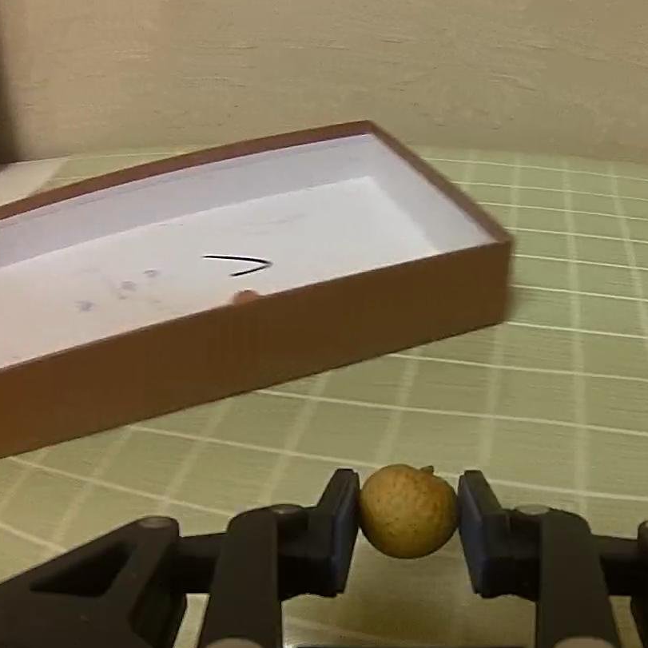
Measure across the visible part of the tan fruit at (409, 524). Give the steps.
True span ≈ 2.3 cm
Edges: (405, 464), (412, 559)
Span in the image = sqrt((412 - 405)^2 + (559 - 464)^2) = 95 px
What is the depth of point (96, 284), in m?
0.332
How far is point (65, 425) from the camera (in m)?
0.228
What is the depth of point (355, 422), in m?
0.242
